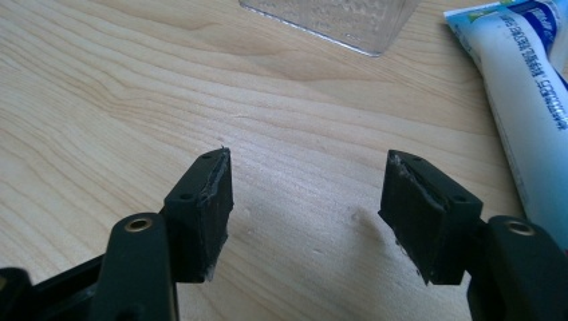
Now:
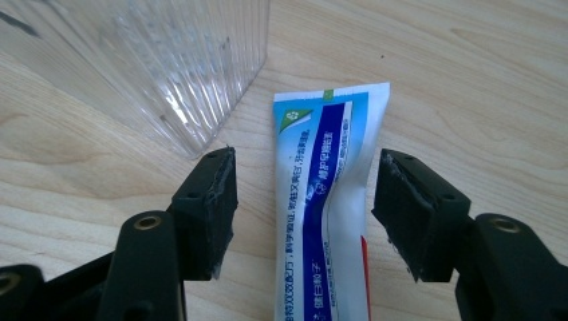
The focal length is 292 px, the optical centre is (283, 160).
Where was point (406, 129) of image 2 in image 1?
out of view
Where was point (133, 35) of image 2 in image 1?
out of view
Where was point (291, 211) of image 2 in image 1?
[524, 52]
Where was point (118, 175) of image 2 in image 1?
[307, 65]
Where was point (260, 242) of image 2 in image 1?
[457, 120]
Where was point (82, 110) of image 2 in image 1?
[267, 22]
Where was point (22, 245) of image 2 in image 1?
[225, 110]
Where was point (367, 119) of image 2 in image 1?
out of view
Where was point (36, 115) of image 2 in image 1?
[228, 24]
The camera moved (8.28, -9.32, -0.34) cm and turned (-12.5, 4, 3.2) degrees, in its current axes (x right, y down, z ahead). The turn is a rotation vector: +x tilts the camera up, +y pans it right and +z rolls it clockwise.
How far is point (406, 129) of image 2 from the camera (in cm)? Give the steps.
In image 1: out of view, so can't triangulate
Depth ≈ 16.0 cm
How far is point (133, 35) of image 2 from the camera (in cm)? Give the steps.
In image 1: out of view, so can't triangulate
Depth ≈ 6.8 cm
